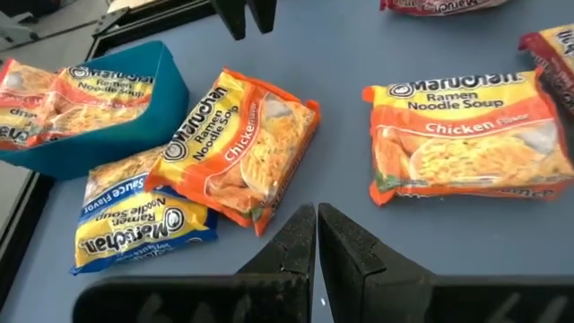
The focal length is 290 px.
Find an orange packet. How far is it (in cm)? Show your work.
Position in the image: (228, 162)
Edges: (183, 122), (291, 176)
Apparent size = √((291 − 183)² + (176 − 122)²) = 121 px
Physical size ≈ 10.8 cm
Distance from the camera = focal length × physical size / apparent size = 290 × 10.8 / 121 = 25.9 cm
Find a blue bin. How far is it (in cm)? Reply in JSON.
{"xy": [66, 157], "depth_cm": 30.2}
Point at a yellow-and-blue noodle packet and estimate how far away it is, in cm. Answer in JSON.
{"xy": [136, 223], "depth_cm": 24.5}
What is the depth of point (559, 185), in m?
0.183
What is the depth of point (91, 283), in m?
0.264
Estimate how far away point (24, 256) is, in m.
0.301
